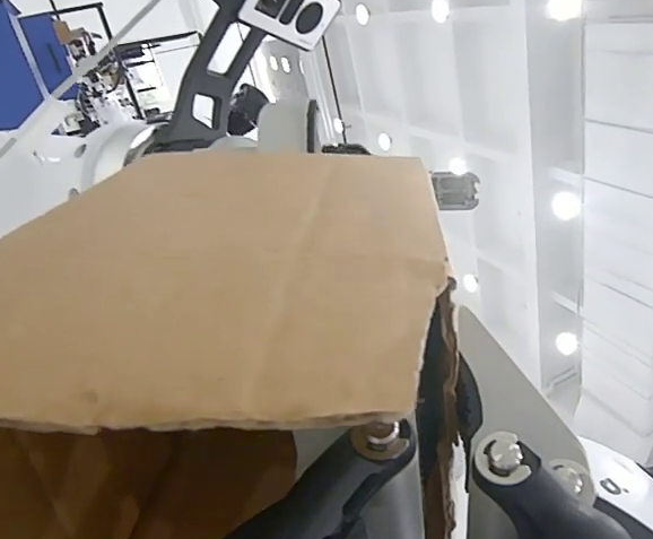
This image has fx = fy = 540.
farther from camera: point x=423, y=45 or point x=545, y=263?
point x=423, y=45

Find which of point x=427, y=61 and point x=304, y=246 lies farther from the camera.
point x=427, y=61

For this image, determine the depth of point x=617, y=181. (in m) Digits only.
4.32

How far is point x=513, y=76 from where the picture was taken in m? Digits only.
5.37

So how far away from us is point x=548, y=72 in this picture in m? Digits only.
4.99

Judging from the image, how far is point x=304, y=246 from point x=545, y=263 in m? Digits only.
6.01

